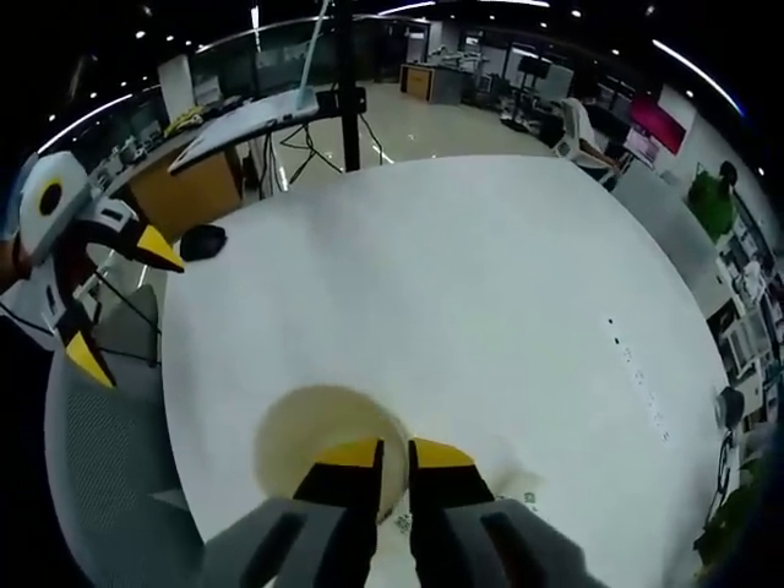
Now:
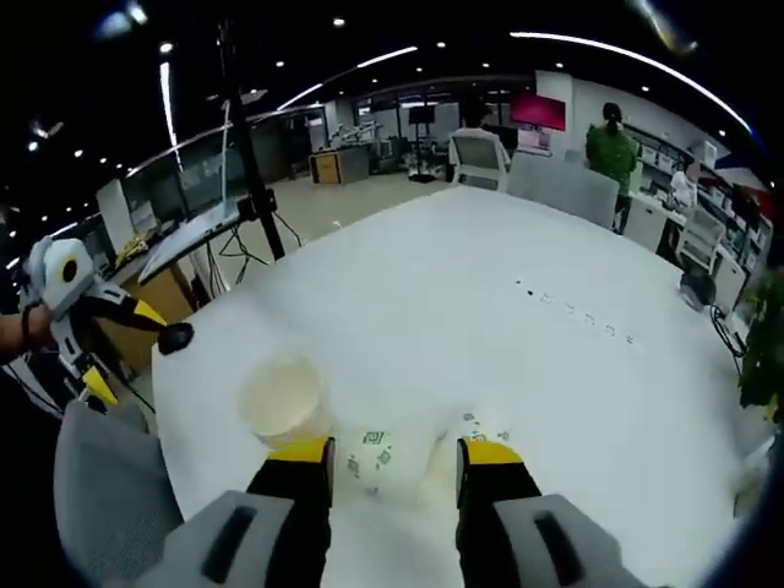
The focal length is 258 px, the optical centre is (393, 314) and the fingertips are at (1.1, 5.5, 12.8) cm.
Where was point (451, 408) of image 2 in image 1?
[504, 458]
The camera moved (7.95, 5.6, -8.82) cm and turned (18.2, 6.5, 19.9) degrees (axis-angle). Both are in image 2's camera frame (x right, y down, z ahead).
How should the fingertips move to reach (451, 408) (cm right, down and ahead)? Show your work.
Same point in image 1: (504, 458)
Lens distortion: too large to triangulate
Depth by eye: about 25.8 cm
Right of the camera: about 6.2 cm
Down from the camera: about 10.1 cm
Offset = (right, down, depth) - fingertips = (6.2, 10.1, 25.8) - (1.1, 5.5, 12.8) = (5.1, 4.6, 13.0) cm
Would closing now pinch that exact spot? no
